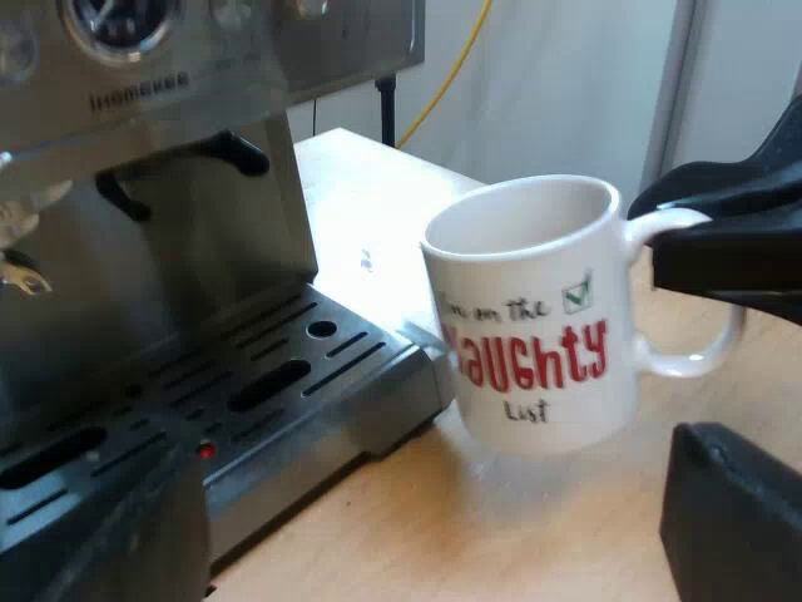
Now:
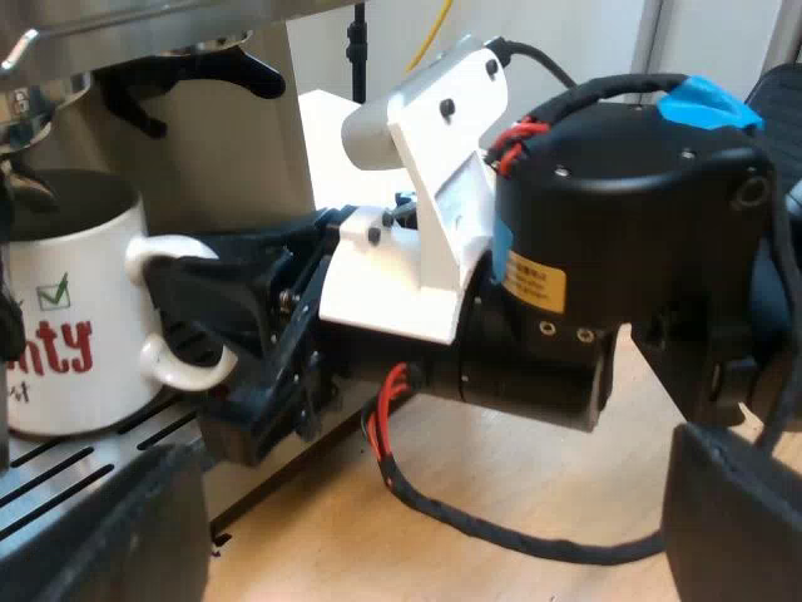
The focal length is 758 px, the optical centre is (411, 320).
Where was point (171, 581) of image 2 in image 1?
on the gripper
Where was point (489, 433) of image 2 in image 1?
[474, 486]
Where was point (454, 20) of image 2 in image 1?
[484, 48]
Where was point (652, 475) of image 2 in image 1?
[632, 533]
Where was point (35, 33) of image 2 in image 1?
[9, 155]
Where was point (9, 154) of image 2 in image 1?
[4, 247]
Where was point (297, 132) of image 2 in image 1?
[296, 192]
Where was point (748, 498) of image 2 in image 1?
on the gripper
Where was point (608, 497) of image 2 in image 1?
[586, 554]
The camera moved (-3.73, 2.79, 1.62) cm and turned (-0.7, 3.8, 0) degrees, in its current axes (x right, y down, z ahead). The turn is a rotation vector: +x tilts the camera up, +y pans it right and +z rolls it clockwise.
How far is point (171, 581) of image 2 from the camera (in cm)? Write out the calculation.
Match in image 1: it moves with the camera, so can't triangulate
Depth by eye ≈ 10.3 cm
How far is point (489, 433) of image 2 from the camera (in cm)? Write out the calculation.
Match in image 1: (474, 486)
Lens distortion: small
Without the rotation = (474, 486) rotated by (0.7, -3.8, 0) degrees = (423, 476)
Parallax in x = 423 - 489 = -66 px
Pixels from centre = 423 - 411 = 12 px
Depth = (focal length * move right - pixels from centre * move ahead) / parallax = (758 * (-3.73) - 12 * 1.62) / (-66) = (-2827.34 - 19.44) / (-66) = -2846.78 / (-66) = 43.1 cm
